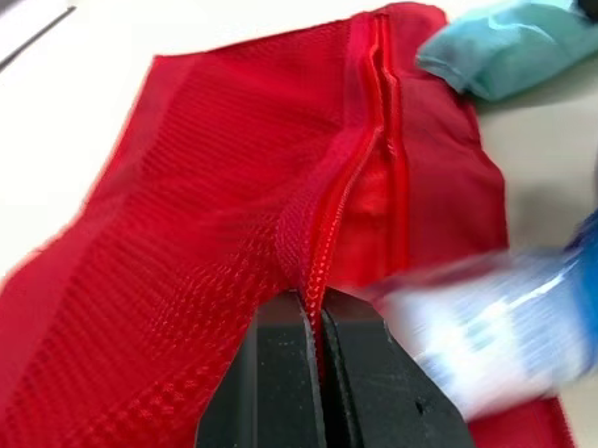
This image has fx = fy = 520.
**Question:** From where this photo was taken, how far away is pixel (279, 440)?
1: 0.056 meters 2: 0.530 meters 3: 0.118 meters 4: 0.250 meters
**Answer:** 1

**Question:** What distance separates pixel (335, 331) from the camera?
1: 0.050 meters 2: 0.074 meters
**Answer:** 2

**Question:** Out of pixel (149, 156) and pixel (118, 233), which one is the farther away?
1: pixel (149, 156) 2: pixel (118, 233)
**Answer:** 1

